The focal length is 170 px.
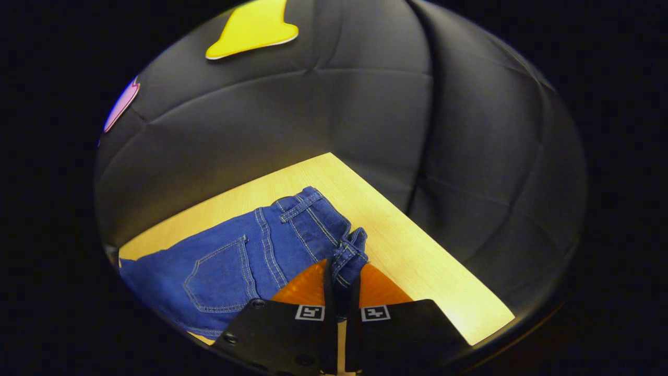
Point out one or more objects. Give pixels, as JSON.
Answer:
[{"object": "black cloth wall", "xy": [366, 115]}]

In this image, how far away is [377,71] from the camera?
0.212 meters

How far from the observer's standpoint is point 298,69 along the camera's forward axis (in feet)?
0.552
